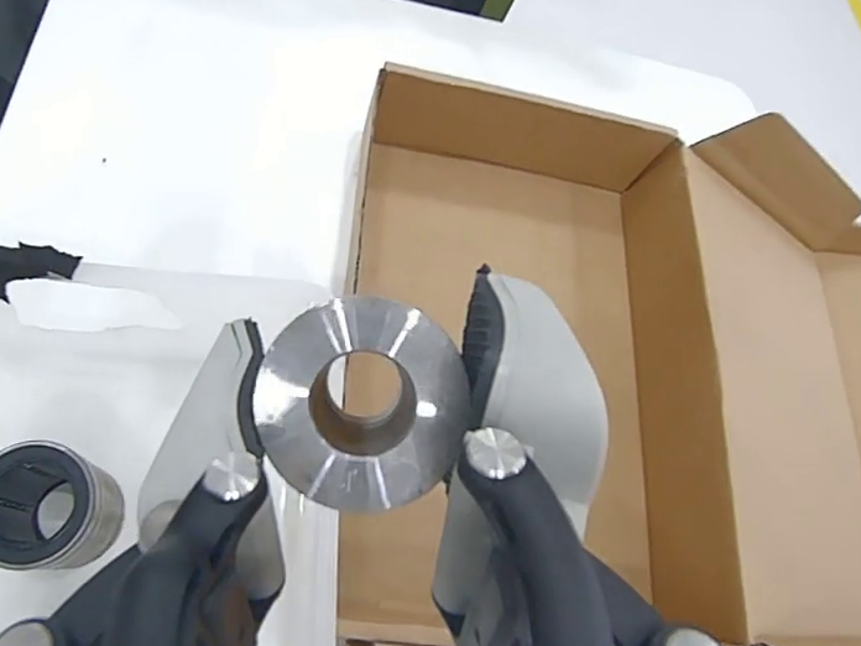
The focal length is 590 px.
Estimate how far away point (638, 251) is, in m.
0.423
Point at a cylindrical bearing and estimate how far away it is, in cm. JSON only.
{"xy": [38, 509], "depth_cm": 27.9}
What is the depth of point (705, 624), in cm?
30.8
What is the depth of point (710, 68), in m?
1.515
